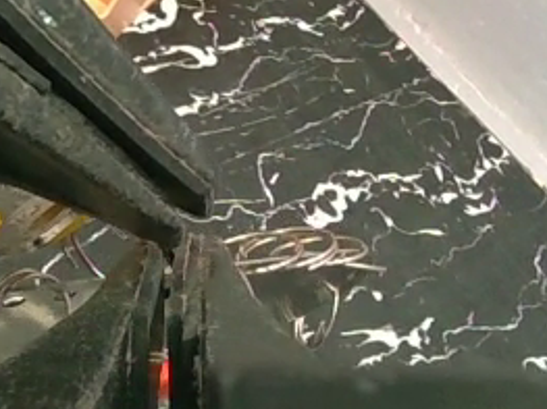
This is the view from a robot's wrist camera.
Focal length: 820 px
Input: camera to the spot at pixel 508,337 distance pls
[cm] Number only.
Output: 49.9
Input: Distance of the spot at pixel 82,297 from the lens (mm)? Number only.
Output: 390
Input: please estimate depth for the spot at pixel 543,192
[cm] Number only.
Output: 59.9
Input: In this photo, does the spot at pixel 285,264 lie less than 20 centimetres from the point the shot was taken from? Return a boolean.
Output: False
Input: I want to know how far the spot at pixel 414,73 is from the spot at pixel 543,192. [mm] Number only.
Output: 126
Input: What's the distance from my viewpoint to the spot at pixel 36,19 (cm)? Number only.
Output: 9.8
